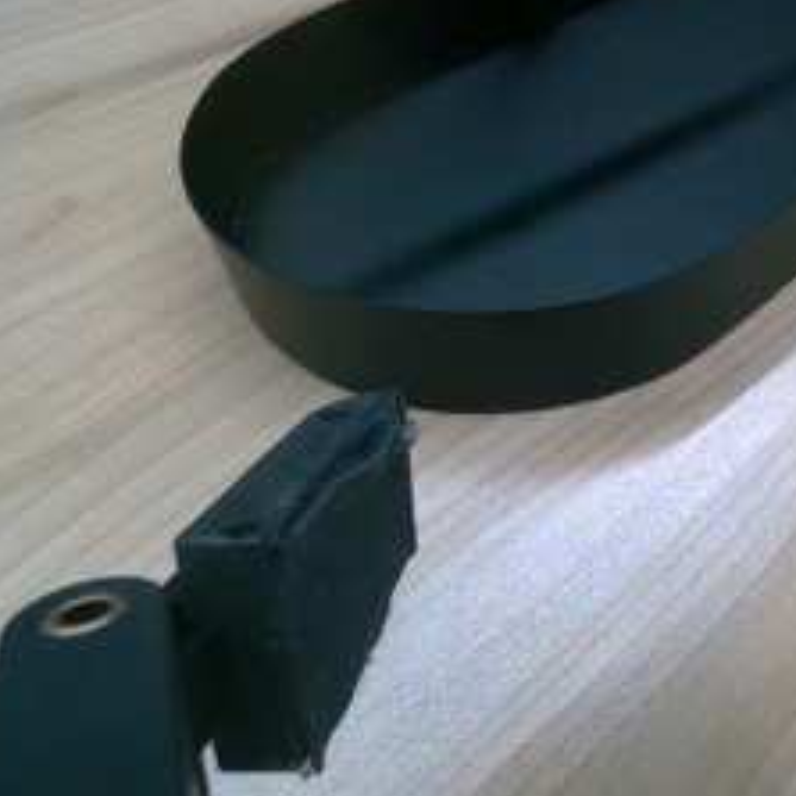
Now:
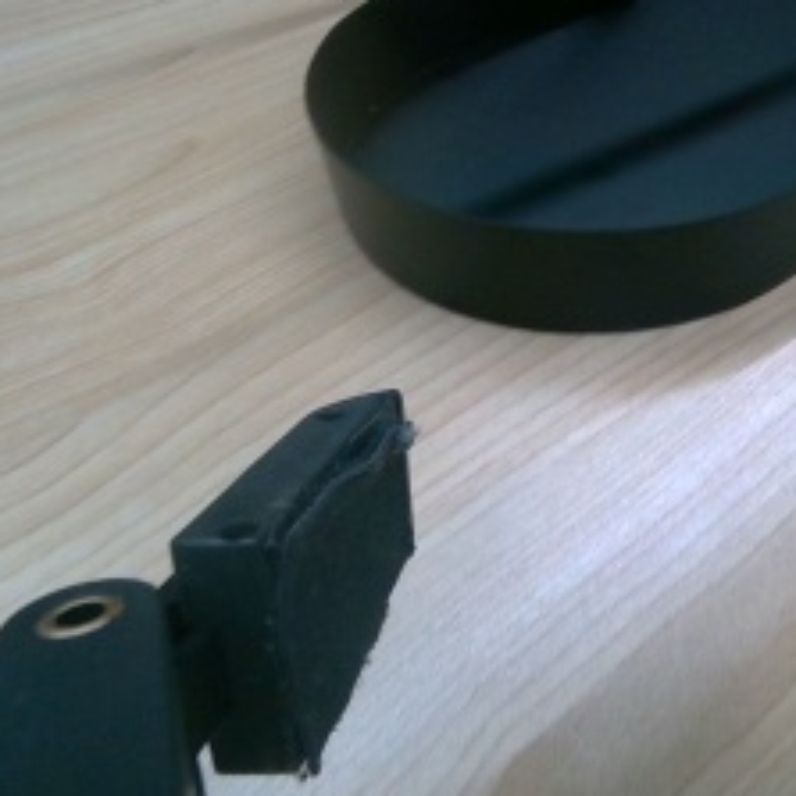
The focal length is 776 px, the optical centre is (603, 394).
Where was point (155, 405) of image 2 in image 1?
[14, 518]
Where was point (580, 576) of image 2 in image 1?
[490, 707]
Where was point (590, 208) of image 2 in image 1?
[507, 265]
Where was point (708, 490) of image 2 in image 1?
[633, 595]
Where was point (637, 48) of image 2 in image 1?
[559, 80]
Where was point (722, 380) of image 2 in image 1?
[649, 461]
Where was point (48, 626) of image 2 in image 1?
on the gripper
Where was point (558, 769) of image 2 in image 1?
out of view
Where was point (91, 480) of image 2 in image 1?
out of view
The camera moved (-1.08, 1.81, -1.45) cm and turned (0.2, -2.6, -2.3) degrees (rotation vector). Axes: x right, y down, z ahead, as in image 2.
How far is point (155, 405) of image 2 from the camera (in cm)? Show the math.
Same point in image 1: (14, 518)
Lens distortion: small
With the camera's turn undone = (14, 518) rotated by (-0.2, 2.6, 2.3) degrees = (63, 494)
Disparity in x = 63 − 155 = -92 px
Pixels from centre = 63 − 603 = -540 px
Depth = (focal length × move right − pixels from centre × move ahead) ÷ disparity = (776 × (-1.08) − (-540) × (-1.45)) ÷ (-92) = (-838.08 − 783) ÷ (-92) = -1621.08 ÷ (-92) = 17.6 cm
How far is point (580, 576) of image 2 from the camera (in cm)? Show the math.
Same point in image 1: (490, 707)
Lens distortion: small
With the camera's turn undone = (490, 707) rotated by (-0.2, 2.6, 2.3) degrees = (513, 704)
Disparity in y = 704 − 576 = 128 px
Pixels from centre = 704 − 394 = 310 px
Depth = (focal length × move down − pixels from centre × move ahead) ÷ disparity = (776 × 1.81 − 310 × (-1.45)) ÷ 128 = (1404.56 − (-449.5)) ÷ 128 = 1854.06 ÷ 128 = 14.5 cm
